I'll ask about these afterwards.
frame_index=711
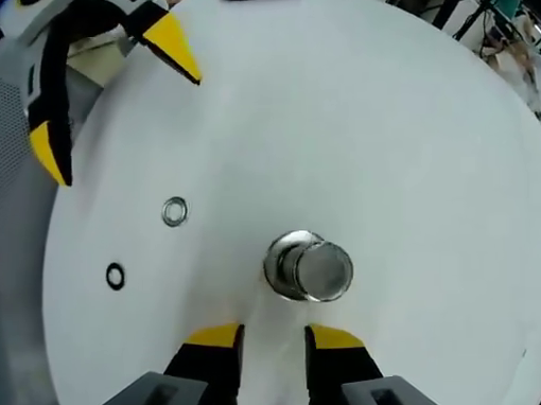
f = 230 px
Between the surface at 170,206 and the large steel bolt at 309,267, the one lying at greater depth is the surface at 170,206.
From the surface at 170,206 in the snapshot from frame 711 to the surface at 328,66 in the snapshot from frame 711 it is 17 centimetres.
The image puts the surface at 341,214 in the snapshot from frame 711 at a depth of 14 centimetres.
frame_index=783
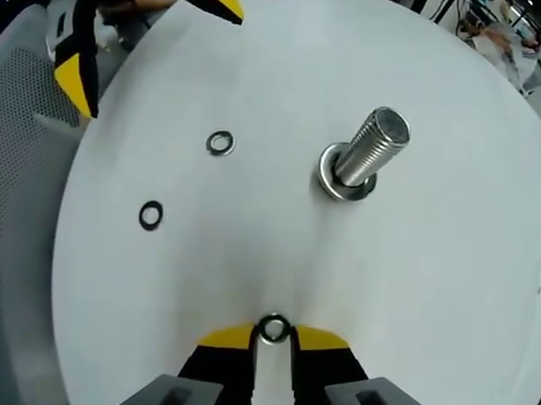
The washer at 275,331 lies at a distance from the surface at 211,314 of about 4 centimetres.
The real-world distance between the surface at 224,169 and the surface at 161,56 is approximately 15 centimetres.
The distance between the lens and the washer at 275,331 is 12 centimetres.
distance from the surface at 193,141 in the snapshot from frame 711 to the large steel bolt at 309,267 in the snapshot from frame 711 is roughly 12 centimetres
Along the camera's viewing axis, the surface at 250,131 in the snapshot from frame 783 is 15 centimetres out.
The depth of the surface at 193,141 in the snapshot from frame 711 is 15 centimetres.
